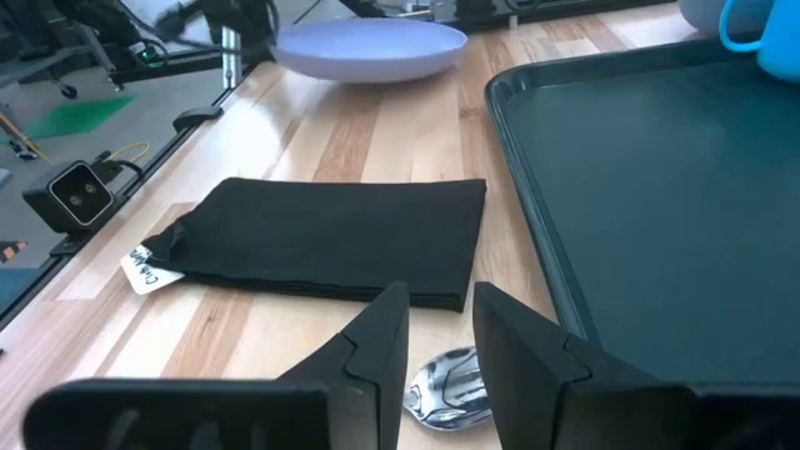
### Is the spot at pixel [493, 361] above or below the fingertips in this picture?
below

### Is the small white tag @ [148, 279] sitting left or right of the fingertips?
left

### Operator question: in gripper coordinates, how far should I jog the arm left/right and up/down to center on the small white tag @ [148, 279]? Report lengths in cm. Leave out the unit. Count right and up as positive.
[-18.3, -7.4]

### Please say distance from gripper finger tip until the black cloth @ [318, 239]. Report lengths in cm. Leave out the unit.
19.3

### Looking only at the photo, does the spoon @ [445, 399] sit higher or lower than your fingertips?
lower

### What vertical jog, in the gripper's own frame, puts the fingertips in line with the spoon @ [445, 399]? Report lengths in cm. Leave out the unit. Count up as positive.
-8.7

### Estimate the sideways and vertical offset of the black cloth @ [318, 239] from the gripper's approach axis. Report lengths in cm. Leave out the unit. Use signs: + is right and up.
[-7.0, -5.4]

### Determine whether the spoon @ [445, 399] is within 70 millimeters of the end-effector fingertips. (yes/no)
no

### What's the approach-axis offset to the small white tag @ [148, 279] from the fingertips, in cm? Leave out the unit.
14.8

